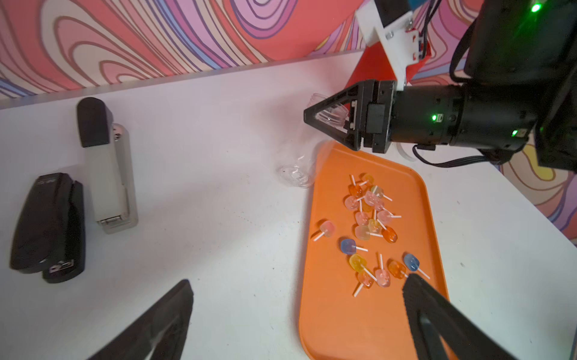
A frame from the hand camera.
If the grey stapler at [107, 187] and the lollipops at [371, 225] traded places in a tray, with the lollipops at [371, 225] moving to where the grey stapler at [107, 187] is, which way in the image would the lollipops at [371, 225] move, left or right?

Left

Moving straight from the camera at a steady speed, which of the lollipops at [371, 225] or the grey stapler at [107, 187] would be reached sooner?

The grey stapler

If I exchange the positions of the lollipops at [371, 225] and the grey stapler at [107, 187], which way does the grey stapler at [107, 187] travel in this photo, right or left?

Right

